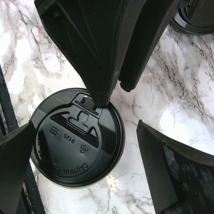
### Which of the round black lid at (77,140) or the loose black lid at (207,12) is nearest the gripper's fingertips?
the round black lid

